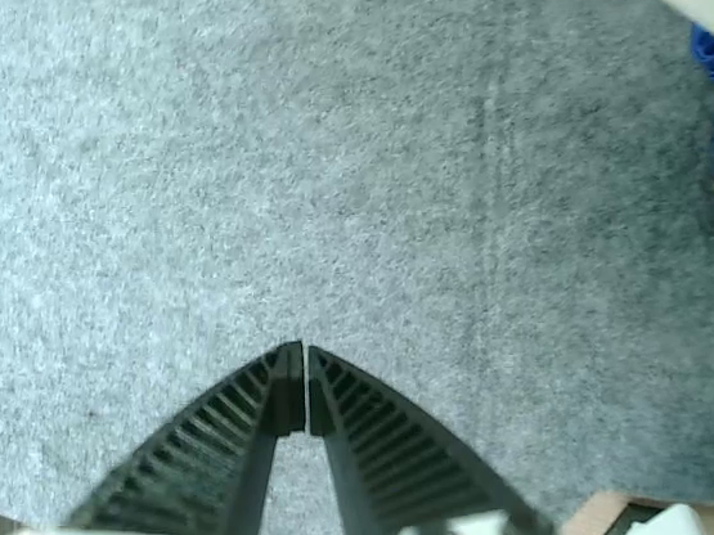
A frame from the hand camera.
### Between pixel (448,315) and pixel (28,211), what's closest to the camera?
pixel (448,315)

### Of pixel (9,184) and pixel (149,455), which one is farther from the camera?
pixel (9,184)

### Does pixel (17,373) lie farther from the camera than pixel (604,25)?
yep

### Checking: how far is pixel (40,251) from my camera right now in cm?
35.5 cm

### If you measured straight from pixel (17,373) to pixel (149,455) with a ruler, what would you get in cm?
32.3 cm

